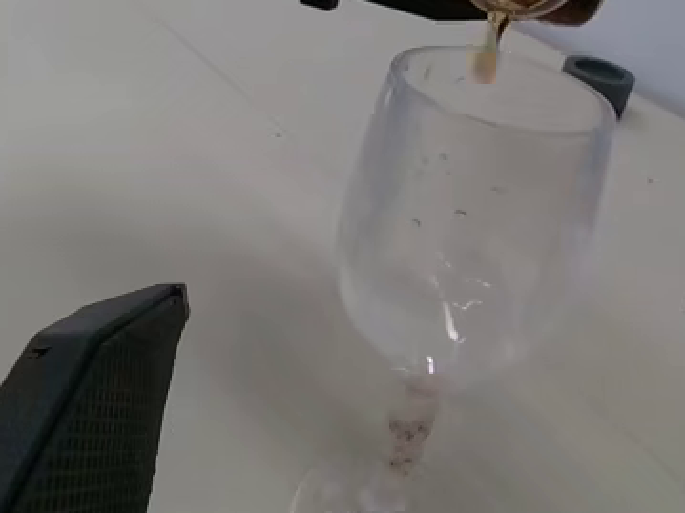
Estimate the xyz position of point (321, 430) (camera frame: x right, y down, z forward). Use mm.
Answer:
(-8, 70, 307)

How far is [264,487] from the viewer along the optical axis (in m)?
0.281

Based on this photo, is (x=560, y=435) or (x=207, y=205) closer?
(x=560, y=435)

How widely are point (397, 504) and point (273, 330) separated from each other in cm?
10.4

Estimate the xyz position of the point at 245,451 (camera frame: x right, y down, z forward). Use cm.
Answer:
(-3.7, 7.5, 29.3)

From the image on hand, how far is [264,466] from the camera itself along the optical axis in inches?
11.39

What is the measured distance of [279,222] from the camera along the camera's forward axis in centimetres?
42.7

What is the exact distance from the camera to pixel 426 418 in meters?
0.234

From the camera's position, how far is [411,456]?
9.82 inches

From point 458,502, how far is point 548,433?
58mm

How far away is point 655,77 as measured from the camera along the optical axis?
699mm

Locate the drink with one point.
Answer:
[493,46]

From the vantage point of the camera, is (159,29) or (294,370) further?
(159,29)

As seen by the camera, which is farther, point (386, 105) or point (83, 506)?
point (386, 105)

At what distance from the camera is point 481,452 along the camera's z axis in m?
0.310

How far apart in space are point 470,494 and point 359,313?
0.403 ft

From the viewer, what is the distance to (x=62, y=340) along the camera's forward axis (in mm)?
78

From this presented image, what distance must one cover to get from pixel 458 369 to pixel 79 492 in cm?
14.2
